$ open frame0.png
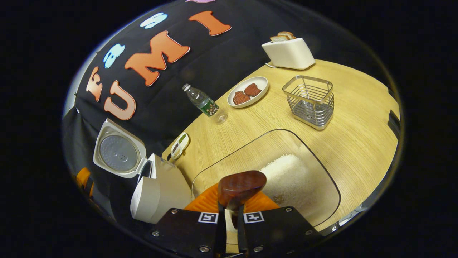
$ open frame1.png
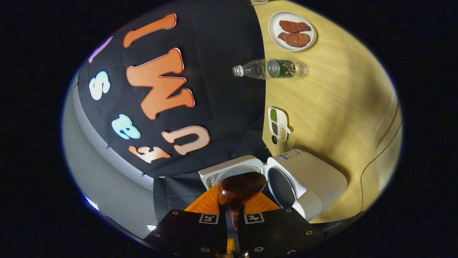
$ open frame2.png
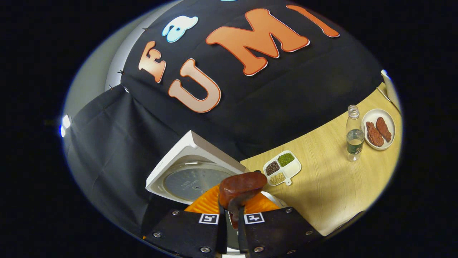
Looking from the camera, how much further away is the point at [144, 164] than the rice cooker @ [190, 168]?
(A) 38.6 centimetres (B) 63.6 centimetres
(A)
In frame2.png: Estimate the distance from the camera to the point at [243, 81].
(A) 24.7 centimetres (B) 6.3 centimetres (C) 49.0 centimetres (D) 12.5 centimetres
(C)
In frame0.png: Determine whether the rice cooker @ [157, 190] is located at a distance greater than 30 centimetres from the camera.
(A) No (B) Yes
(A)
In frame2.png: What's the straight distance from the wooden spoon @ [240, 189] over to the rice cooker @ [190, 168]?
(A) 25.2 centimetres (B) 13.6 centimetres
(B)
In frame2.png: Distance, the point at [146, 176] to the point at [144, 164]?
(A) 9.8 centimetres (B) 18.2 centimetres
(A)
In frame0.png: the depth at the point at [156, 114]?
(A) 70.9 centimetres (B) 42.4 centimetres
(A)
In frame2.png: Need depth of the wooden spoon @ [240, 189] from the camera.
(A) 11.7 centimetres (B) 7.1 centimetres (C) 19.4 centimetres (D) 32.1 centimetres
(B)
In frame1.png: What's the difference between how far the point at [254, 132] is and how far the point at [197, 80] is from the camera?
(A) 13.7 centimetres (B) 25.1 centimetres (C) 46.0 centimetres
(C)
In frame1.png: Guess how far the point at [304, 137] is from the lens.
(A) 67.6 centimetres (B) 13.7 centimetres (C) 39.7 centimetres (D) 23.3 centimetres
(C)
